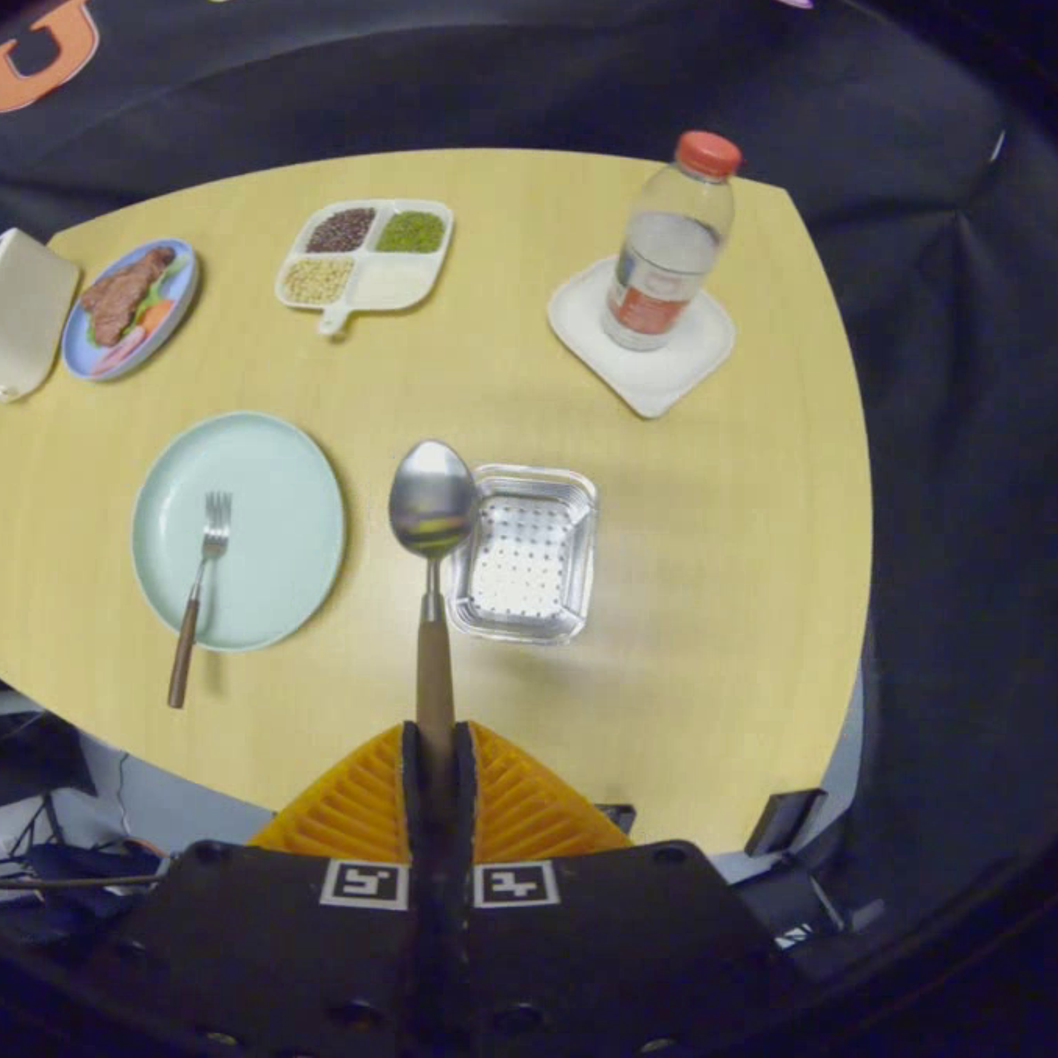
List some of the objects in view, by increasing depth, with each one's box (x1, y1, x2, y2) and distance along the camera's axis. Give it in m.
1. plastic bottle: [604, 131, 741, 351]; 0.217 m
2. white divided dish: [548, 257, 737, 418]; 0.360 m
3. light green plate: [133, 412, 345, 652]; 0.371 m
4. fork with brown handle: [167, 492, 231, 708]; 0.388 m
5. white divided dish: [273, 198, 454, 336]; 0.415 m
6. steak: [80, 245, 175, 346]; 0.428 m
7. blue oval plate: [61, 239, 198, 382]; 0.442 m

